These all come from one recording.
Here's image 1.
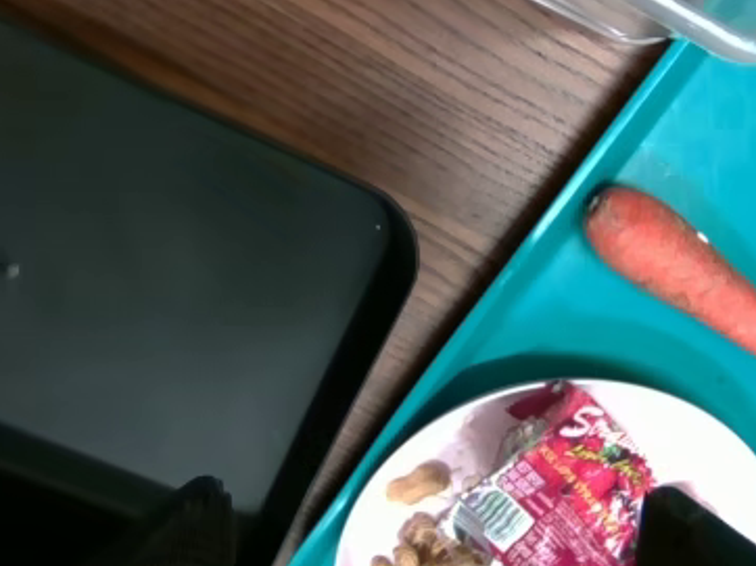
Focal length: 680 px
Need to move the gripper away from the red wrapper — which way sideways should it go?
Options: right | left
left
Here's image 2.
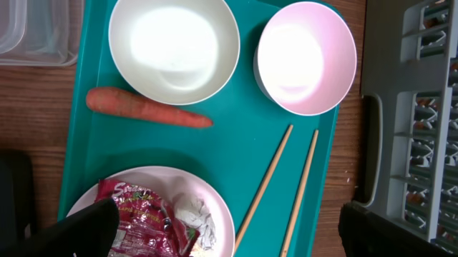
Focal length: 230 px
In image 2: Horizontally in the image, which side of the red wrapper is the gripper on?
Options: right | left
right
